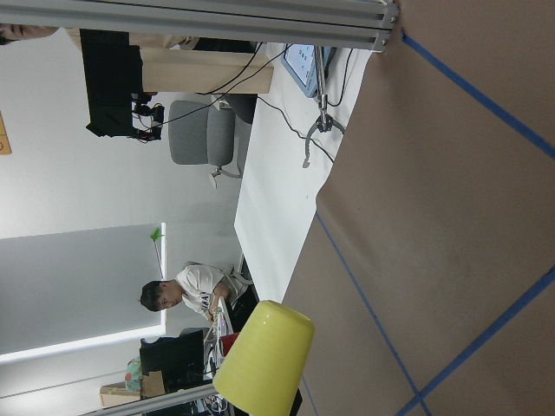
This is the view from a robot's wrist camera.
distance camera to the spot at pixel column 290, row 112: 116.9 centimetres
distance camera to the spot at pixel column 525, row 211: 41.7 centimetres
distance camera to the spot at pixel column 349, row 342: 77.9 centimetres
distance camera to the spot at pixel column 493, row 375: 47.2 centimetres
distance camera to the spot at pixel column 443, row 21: 49.3 centimetres
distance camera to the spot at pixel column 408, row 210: 58.4 centimetres
